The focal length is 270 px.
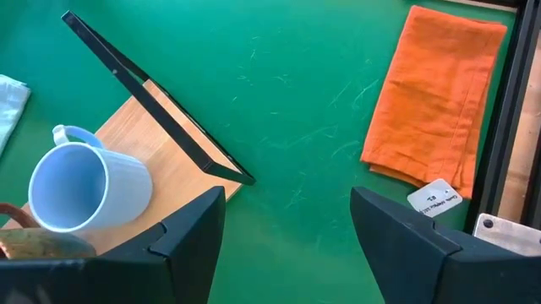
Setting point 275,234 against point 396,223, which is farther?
point 275,234

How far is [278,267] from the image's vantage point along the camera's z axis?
35.6 cm

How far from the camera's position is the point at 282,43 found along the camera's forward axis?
417 millimetres

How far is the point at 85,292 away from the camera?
0.035 meters

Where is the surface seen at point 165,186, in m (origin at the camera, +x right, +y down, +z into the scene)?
(-0.136, 0.043, 0.353)

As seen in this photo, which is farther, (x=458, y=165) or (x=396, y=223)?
(x=458, y=165)

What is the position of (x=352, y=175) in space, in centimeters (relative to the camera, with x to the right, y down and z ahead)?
(10.9, 2.9, 36.4)

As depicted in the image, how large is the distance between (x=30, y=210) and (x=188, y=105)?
0.869 feet

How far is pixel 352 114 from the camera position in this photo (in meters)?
0.378

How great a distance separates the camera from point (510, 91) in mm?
346

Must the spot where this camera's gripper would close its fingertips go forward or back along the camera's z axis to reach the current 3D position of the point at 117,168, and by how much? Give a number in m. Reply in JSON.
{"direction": "forward", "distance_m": 0.172}

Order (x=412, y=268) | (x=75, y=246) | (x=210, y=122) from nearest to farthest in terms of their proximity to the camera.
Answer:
(x=412, y=268) < (x=75, y=246) < (x=210, y=122)

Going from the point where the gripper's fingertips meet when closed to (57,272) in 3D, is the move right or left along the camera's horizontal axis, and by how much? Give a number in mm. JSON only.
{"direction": "left", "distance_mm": 37}

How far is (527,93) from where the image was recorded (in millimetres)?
345

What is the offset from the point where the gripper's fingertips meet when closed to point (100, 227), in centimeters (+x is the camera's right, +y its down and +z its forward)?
(-18.5, 5.8, 17.0)

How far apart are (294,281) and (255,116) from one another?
0.757 feet

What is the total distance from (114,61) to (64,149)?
0.114 m

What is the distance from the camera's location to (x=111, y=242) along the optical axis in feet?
1.114

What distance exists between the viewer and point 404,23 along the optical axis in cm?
39.3

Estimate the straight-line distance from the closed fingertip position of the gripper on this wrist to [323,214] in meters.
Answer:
0.265

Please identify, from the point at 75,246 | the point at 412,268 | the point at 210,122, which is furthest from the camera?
the point at 210,122

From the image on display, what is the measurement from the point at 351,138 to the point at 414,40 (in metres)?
0.162

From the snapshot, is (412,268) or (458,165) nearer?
(412,268)

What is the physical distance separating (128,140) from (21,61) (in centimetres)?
32.2

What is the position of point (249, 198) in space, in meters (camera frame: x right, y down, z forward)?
(-0.028, 0.062, 0.379)

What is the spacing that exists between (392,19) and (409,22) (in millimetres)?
28

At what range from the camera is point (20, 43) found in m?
0.503
